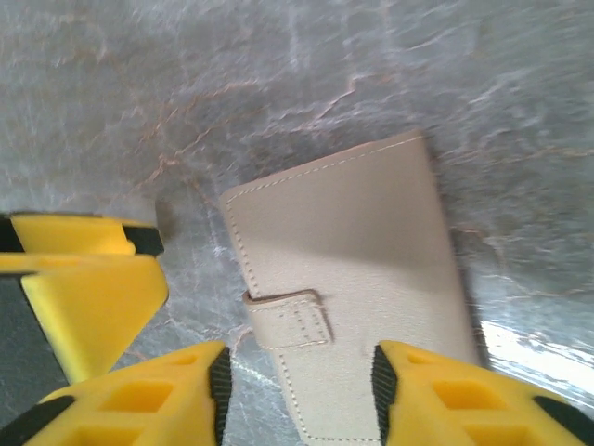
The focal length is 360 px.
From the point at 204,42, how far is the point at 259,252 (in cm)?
9.4

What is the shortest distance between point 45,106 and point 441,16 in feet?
0.763

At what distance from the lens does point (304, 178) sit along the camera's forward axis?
0.396 ft

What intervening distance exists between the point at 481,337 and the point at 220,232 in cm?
11.7

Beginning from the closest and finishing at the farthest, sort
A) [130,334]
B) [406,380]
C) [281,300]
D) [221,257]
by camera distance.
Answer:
[406,380]
[130,334]
[281,300]
[221,257]

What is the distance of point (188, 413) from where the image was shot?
0.201 feet

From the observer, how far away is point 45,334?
88 mm

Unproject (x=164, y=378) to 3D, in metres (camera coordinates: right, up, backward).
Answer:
(-0.026, -0.031, -0.070)

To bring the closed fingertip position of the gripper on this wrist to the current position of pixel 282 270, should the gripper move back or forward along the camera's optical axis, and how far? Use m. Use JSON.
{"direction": "forward", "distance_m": 0.036}

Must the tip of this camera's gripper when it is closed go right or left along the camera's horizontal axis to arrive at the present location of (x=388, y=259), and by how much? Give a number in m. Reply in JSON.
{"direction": "right", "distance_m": 0.028}

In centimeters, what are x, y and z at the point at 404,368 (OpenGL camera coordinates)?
(2.1, -3.0, -7.3)

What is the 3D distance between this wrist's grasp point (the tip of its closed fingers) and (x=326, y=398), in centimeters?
5.5

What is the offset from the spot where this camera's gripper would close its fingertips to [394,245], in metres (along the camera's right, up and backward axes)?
(0.030, 0.027, -0.023)

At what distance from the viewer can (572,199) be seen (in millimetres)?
102

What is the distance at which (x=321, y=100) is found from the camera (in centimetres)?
13.3

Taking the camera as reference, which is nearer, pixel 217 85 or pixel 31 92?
pixel 217 85

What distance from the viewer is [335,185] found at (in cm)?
11.8

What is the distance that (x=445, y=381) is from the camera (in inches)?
2.73

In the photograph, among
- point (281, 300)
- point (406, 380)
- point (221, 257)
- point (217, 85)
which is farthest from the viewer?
point (221, 257)

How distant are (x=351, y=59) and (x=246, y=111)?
0.160 feet

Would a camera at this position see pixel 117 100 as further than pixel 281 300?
Yes

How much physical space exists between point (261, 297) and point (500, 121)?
9.8 centimetres

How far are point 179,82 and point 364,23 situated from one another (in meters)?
0.089

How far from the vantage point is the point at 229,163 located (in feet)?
0.528

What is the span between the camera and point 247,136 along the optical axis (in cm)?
15.3

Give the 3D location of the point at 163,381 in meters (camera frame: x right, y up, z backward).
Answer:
(-0.026, -0.031, -0.069)

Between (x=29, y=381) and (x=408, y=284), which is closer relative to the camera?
(x=29, y=381)
